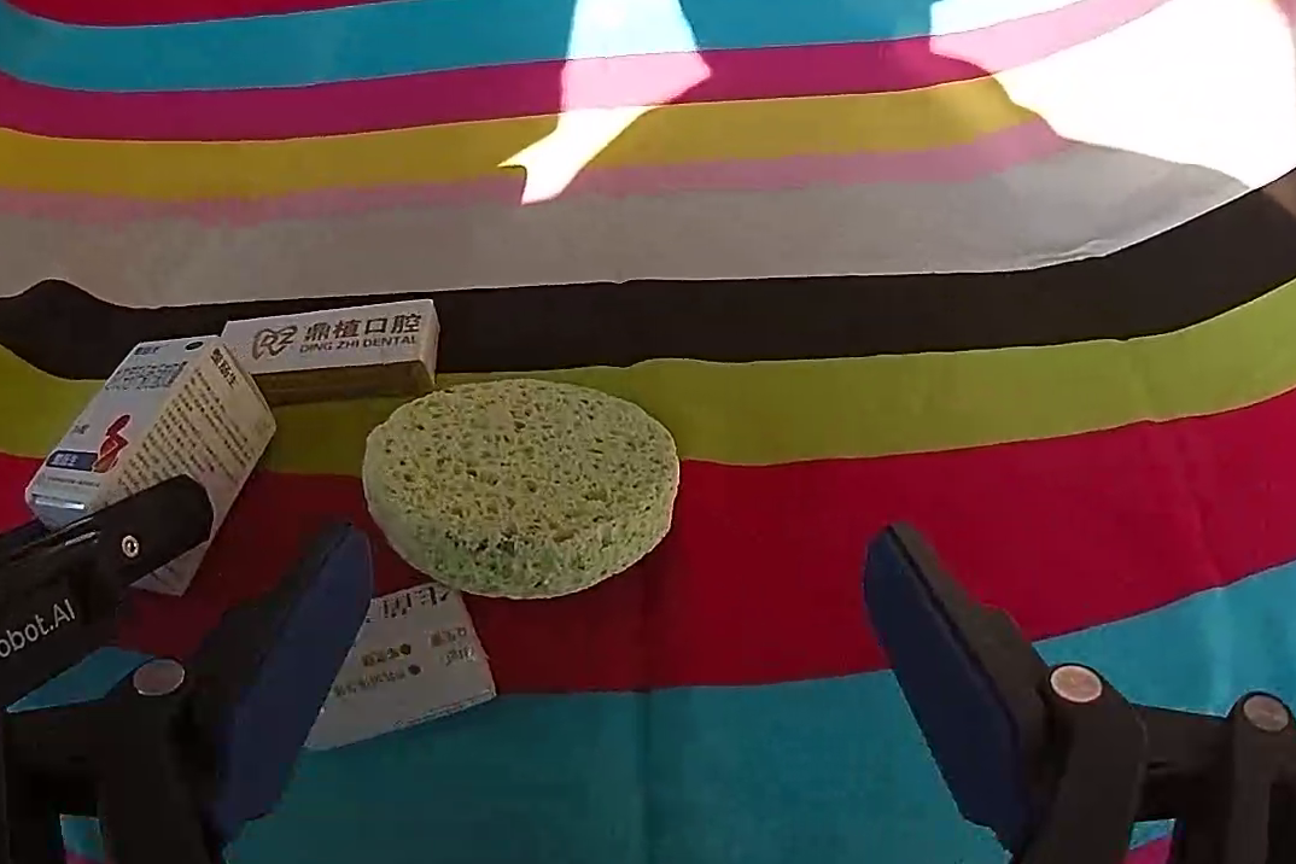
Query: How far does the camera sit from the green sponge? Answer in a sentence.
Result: The distance between the camera and the green sponge comes out to 6.5 in.
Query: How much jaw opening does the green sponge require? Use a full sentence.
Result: From the image, the width of the green sponge is estimated at 2.8 in.
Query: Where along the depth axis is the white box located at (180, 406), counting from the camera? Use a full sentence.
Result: From where the picture was taken, the white box located at (180, 406) is about 6.8 in away.
